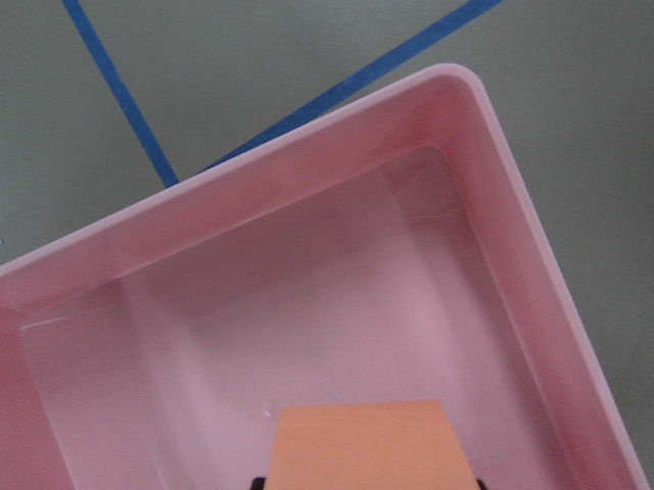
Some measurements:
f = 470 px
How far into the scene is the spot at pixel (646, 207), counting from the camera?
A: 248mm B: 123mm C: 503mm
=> A: 248mm
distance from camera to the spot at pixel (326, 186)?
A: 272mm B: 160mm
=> A: 272mm
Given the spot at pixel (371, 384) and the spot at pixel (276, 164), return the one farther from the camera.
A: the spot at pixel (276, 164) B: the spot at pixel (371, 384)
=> B: the spot at pixel (371, 384)
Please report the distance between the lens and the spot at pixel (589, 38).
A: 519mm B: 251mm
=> B: 251mm
